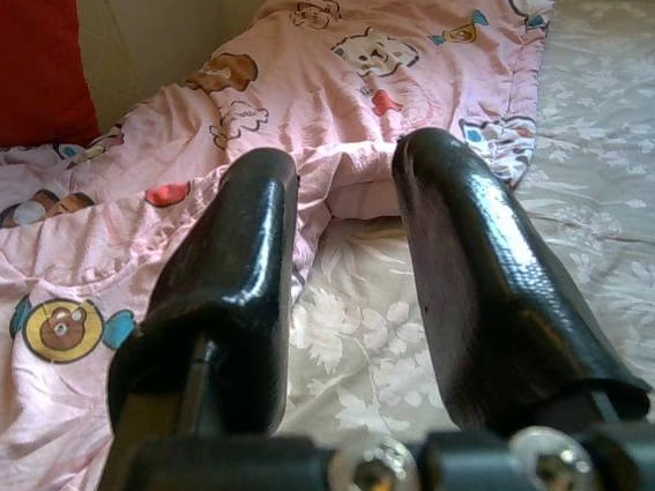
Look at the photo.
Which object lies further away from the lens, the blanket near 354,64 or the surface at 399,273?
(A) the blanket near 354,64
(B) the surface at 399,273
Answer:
A
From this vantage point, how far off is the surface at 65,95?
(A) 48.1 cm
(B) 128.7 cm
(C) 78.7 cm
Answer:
C
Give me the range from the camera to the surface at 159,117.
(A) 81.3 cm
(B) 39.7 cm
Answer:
A
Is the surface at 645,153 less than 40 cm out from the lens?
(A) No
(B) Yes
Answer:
A
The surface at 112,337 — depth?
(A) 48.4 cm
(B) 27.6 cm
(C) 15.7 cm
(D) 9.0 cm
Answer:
A
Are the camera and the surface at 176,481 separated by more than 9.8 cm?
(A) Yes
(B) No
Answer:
B
